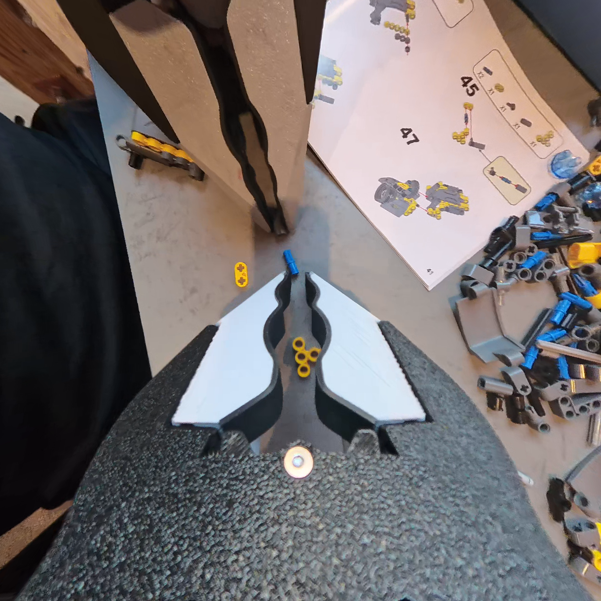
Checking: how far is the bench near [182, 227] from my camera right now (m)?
0.164 metres from the camera.
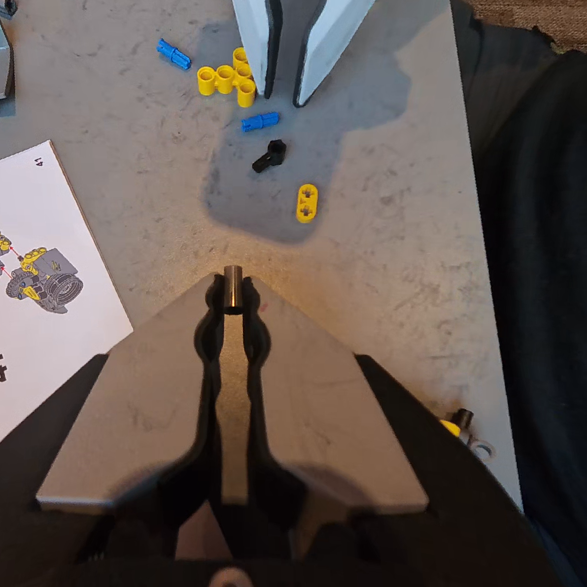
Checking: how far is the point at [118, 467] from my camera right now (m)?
0.064 metres from the camera.
